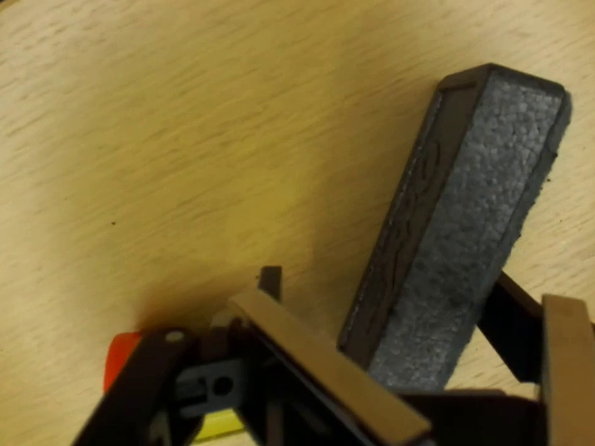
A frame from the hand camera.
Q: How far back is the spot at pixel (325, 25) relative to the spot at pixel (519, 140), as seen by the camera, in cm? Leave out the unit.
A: 3.8
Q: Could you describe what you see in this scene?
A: A robot gripper with tan-coloured pads reaches in from the bottom of the view, over a light wood-grain surface. A dark whiteboard-eraser-like block with a grey, textured face lies at an angle on the right. Something red and yellow is partly hidden behind the gripper at the lower left.
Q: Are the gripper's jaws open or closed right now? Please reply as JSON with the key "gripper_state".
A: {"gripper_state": "open"}
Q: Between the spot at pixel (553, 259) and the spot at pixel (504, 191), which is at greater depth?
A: spot at pixel (553, 259)
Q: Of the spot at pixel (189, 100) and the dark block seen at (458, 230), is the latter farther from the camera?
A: No
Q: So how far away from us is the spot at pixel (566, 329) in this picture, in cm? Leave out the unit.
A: 11.0
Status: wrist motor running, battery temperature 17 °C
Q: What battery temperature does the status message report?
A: 17 °C
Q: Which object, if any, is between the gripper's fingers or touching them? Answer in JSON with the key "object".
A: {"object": "dark block with a grey textured face, between the fingers"}
